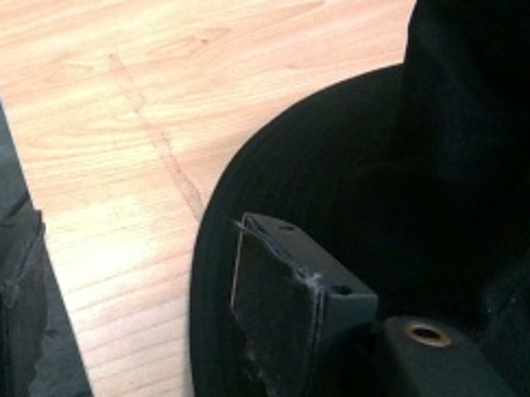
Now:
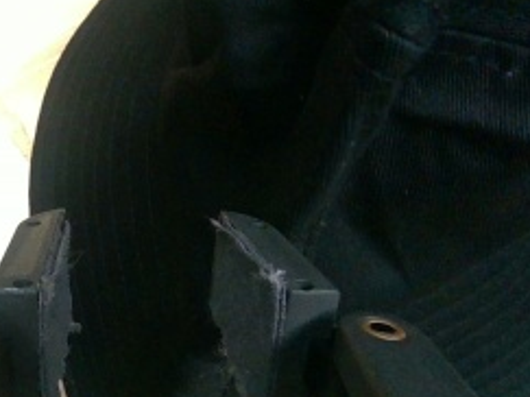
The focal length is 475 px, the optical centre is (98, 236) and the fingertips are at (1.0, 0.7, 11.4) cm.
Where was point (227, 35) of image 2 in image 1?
[439, 132]
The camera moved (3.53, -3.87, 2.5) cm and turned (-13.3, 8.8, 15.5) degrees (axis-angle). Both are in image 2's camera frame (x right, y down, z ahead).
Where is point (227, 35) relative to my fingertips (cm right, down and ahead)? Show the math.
In image 1: (439, 132)
Lens distortion: small
Corrected for the turn = (439, 132) rotated by (13.3, -8.8, -15.5) degrees = (313, -57)
Disparity in y = -57 − 35 = -92 px
Pixels from centre = -57 − 236 = -293 px
Depth = (focal length × move down − pixels from centre × move ahead) ÷ disparity = (475 × (-3.87) − (-293) × 2.5) ÷ (-92) = (-1838.25 − (-732.5)) ÷ (-92) = -1105.75 ÷ (-92) = 12.0 cm
Right of the camera = (x − centre x) × depth ÷ focal length = (227 − 98) × 12.0 ÷ 475 = 3.3 cm
Down from the camera = (y − centre y) × depth ÷ focal length = (35 − 236) × 12.0 ÷ 475 = -5.1 cm
Offset = (right, down, depth) − fingertips = (3.3, -5.1, 12.0) − (1.0, 0.7, 11.4) = (2.3, -5.8, 0.6) cm
Between the fingers? no
